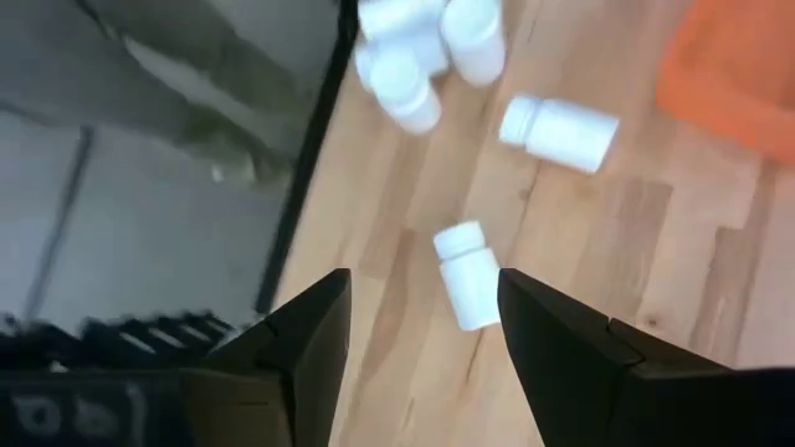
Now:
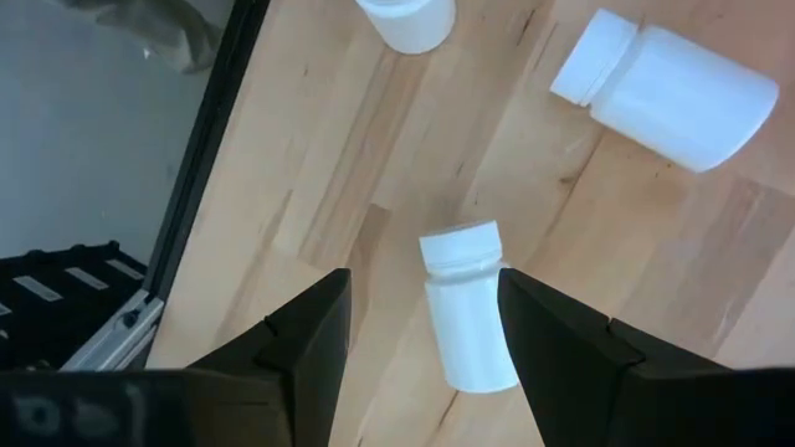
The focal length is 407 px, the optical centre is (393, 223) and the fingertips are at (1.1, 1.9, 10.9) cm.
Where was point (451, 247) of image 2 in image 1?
[451, 239]
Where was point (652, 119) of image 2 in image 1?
[555, 146]
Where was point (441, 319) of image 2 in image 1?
[450, 283]
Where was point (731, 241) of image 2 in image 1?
[634, 218]
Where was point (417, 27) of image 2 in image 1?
[419, 119]
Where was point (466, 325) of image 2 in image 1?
[465, 283]
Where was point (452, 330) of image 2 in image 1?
[458, 288]
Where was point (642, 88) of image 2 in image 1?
[548, 130]
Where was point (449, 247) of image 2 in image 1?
[450, 239]
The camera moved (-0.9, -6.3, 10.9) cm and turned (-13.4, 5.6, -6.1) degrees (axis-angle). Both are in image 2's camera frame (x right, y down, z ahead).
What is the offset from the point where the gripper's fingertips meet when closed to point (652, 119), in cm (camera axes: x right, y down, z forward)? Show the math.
Same point in image 1: (555, 146)
Lens distortion: small
With the camera's turn undone = (555, 146) rotated by (13.4, -5.6, 6.1) degrees = (532, 63)
Shift in x = 532 - 652 = -120 px
Pixels from centre = 532 - 393 = 139 px
Depth = (focal length * move right - pixels from centre * move ahead) / shift = (407 * (-0.9) - 139 * 10.9) / (-120) = (-366.3 - 1515.1) / (-120) = -1881.4 / (-120) = 15.7 cm
Right of the camera ~ 10.1 cm
Down from the camera ~ -4.1 cm
From the fingertips = (right, down, depth) - fingertips = (10.1, -4.1, 15.7) - (1.1, 1.9, 10.9) = (9.0, -6.0, 4.8) cm
Between the fingers? no
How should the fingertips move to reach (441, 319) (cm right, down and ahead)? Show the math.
Same point in image 1: (450, 283)
Lens distortion: small
With the camera's turn undone = (450, 283) rotated by (13.4, -5.6, 6.1) degrees = (408, 191)
Shift in y = 191 - 319 = -128 px
Pixels from centre = 191 - 223 = -32 px
Depth = (focal length * move down - pixels from centre * move ahead) / shift = (407 * (-6.3) - (-32) * 10.9) / (-128) = (-2564.1 - (-348.8)) / (-128) = -2215.3 / (-128) = 17.3 cm
Right of the camera = (x - centre x) * depth / focal length = (441 - 393) * 17.3 / 407 = 2.0 cm
Down from the camera = (y - centre y) * depth / focal length = (319 - 223) * 17.3 / 407 = 4.1 cm
From the fingertips = (right, down, depth) - fingertips = (2.0, 4.1, 17.3) - (1.1, 1.9, 10.9) = (0.9, 2.2, 6.4) cm
Between the fingers? no
